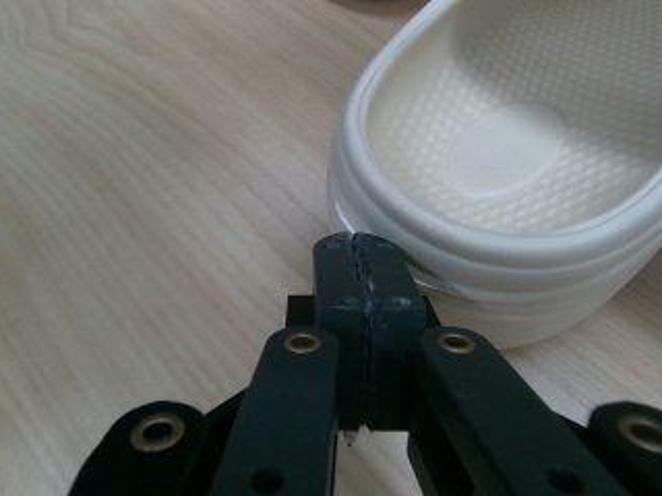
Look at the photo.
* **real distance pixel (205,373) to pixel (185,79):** 14 centimetres
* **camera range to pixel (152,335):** 15 centimetres
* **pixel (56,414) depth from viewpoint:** 14 centimetres
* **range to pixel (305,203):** 17 centimetres
